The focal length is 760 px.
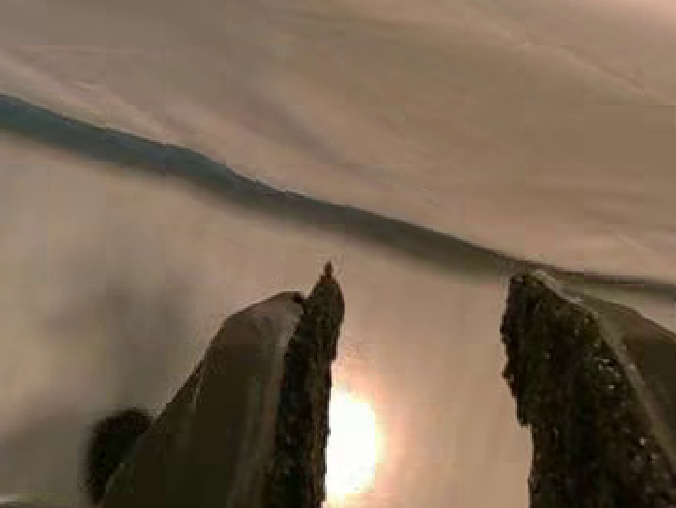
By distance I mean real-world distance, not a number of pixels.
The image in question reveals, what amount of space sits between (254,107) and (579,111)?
6.02 inches

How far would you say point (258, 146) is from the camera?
423mm

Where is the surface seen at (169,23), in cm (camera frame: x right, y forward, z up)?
(-6.9, 31.0, 9.5)

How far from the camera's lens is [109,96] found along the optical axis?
39.4cm

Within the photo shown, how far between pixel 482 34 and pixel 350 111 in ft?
0.276

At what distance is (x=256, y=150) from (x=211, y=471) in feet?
1.219

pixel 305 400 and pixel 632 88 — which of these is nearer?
pixel 305 400

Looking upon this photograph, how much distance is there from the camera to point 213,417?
0.071 m

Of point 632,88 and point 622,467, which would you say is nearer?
point 622,467

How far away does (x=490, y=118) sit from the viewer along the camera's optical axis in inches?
13.39

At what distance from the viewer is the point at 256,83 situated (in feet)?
1.141

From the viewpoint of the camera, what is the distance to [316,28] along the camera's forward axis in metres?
0.301

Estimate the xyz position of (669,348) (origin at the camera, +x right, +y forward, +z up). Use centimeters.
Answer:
(3.3, 7.4, -0.9)

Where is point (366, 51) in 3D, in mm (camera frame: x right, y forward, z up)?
(12, 308, 83)

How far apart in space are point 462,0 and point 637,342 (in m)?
0.235

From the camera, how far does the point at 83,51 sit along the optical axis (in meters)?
0.346

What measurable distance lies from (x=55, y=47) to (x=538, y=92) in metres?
0.218

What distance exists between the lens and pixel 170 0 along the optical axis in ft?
0.972

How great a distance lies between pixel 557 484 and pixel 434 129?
0.944ft

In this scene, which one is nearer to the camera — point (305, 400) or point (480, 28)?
point (305, 400)

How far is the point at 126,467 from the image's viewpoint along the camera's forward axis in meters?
0.068
